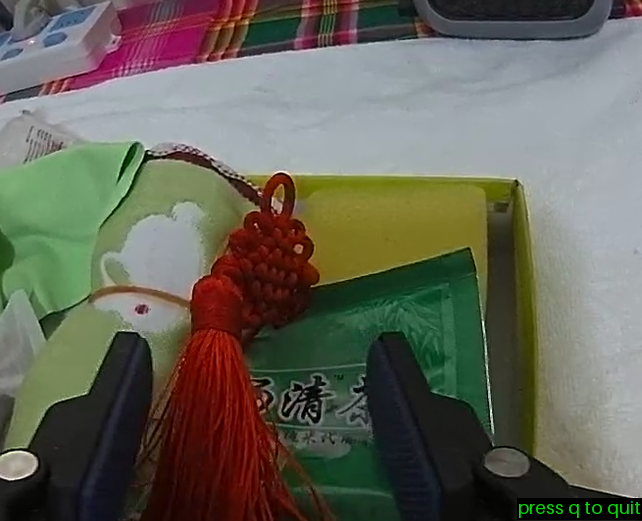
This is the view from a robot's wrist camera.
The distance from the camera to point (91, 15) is 408 millimetres.
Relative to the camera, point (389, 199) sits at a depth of 182 millimetres.
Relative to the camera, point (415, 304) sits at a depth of 140 millimetres.
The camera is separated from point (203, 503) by 105 millimetres.
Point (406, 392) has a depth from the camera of 97 millimetres.
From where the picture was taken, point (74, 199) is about 205 millimetres away.
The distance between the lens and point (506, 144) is 239 millimetres.
